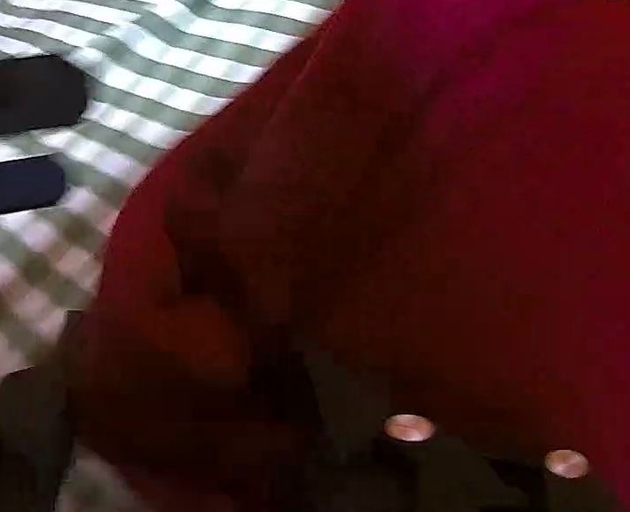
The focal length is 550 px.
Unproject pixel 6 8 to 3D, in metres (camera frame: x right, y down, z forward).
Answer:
(-0.268, -0.220, 0.393)

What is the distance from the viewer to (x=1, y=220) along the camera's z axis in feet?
0.84

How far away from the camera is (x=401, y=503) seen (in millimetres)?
75

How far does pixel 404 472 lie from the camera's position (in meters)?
0.08

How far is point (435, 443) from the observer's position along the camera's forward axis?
0.271 ft

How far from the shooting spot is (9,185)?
0.17m

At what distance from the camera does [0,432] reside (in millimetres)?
73

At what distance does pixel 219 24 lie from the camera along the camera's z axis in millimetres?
321

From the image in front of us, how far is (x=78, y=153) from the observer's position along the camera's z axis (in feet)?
0.92

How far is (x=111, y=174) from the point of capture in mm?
270

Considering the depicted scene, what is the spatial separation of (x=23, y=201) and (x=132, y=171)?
104 mm

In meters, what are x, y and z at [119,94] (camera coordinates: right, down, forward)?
(-0.117, -0.098, 0.305)

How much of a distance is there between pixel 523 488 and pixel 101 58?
1.105 ft

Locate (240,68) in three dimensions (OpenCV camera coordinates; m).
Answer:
(-0.040, -0.107, 0.298)
